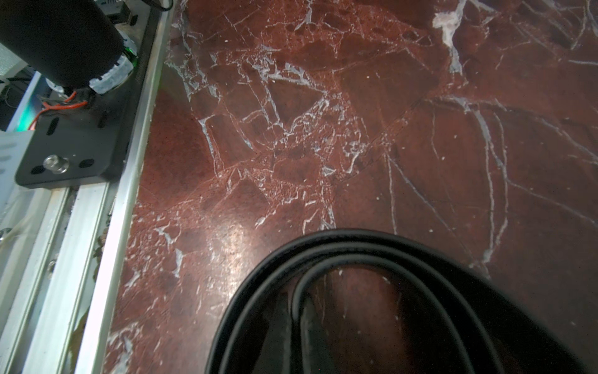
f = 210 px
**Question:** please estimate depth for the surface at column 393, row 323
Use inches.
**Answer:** I'd say 4 inches.

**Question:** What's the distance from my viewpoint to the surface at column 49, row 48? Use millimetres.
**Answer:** 135 millimetres, roughly.

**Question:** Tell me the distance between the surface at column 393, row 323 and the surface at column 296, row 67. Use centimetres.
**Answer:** approx 18 centimetres

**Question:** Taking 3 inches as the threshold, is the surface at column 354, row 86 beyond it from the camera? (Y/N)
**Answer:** Y

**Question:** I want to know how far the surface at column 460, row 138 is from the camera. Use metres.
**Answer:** Roughly 0.14 metres from the viewpoint.

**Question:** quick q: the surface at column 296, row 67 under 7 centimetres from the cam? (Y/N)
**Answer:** N

